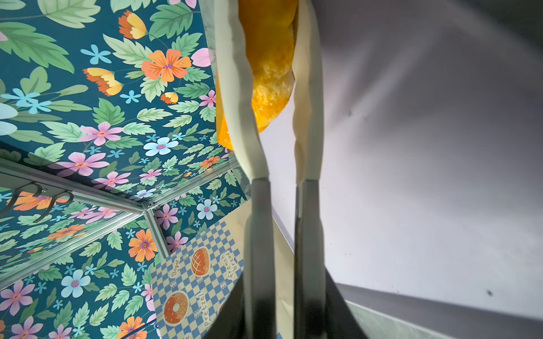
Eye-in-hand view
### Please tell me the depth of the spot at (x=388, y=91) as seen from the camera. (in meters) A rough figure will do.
approx. 0.08 m

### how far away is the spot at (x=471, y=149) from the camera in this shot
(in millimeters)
approx. 68 mm

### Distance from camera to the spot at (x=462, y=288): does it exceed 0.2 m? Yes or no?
no

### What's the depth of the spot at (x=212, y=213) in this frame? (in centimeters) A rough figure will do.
approx. 88 cm

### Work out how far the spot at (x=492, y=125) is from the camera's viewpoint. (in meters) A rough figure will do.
approx. 0.06 m

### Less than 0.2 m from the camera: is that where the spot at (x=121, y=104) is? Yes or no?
no

